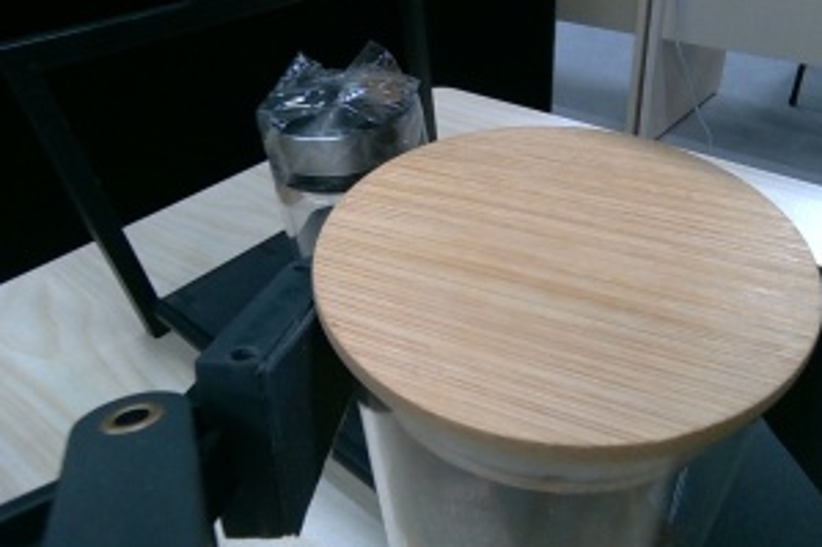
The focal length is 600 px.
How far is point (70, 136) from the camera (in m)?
0.228
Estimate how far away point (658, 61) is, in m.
1.647
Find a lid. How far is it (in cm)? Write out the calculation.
Location: (564, 289)
Edges: (320, 309), (820, 309)
Apparent size = 820 - 320 = 500 px
Real size ≈ 5.2 cm
Depth = focal length * real size / apparent size = 600 * 5.2 / 500 = 6.2 cm
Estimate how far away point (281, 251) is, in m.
0.319
